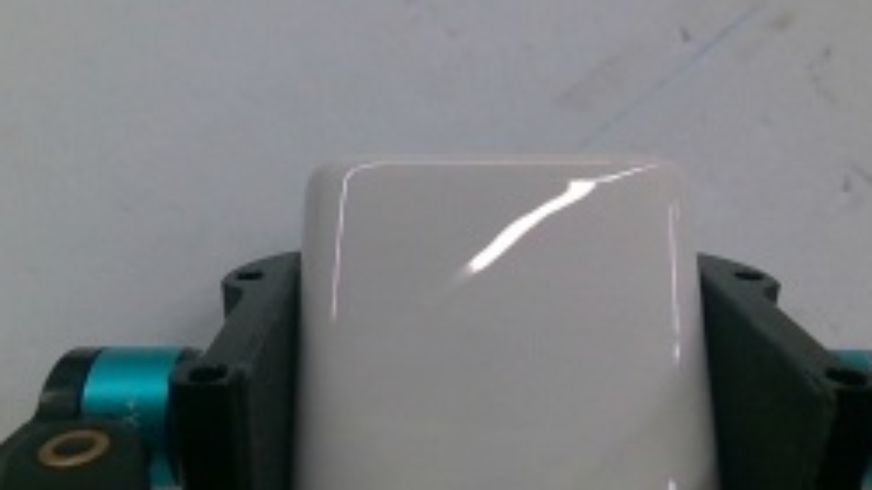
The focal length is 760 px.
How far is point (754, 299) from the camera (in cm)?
7.8
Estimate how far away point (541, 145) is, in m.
0.129
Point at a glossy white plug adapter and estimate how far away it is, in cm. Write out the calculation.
Pixel: (509, 463)
Edges: (302, 374), (705, 374)
Size in the image = 705 - 302 = 403 px
True size ≈ 4.0 cm
Depth = focal length × true size / size in the image = 760 × 4.0 / 403 = 7.5 cm
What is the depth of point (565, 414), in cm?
7.3
